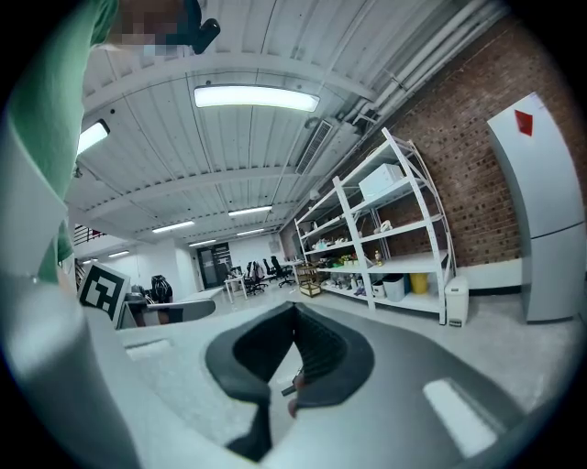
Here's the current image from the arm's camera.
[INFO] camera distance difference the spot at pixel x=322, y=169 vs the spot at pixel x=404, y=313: 1.36 meters
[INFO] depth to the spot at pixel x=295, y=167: 2.80 meters
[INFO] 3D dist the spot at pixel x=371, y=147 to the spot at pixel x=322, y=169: 1.02 meters
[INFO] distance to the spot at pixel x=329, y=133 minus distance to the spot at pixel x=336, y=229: -1.35 meters
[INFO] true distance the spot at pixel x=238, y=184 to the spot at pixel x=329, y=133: 2.17 meters
